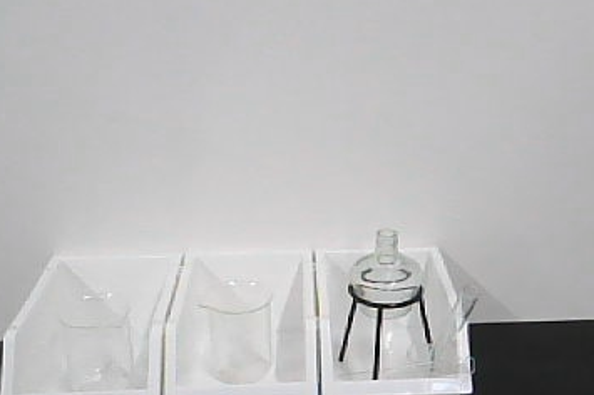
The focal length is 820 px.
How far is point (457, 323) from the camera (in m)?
0.85
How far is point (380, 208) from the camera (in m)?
1.00
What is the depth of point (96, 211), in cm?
97.8
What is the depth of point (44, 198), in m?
0.97
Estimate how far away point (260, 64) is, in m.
0.93
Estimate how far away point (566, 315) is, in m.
1.07
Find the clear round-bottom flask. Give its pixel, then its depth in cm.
(387, 285), 89.5 cm
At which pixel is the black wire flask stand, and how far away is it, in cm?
(377, 328), 103.7 cm
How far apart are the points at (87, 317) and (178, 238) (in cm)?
14.9
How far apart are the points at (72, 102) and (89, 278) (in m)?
0.21
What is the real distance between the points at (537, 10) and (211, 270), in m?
0.48
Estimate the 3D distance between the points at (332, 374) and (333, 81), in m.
0.34
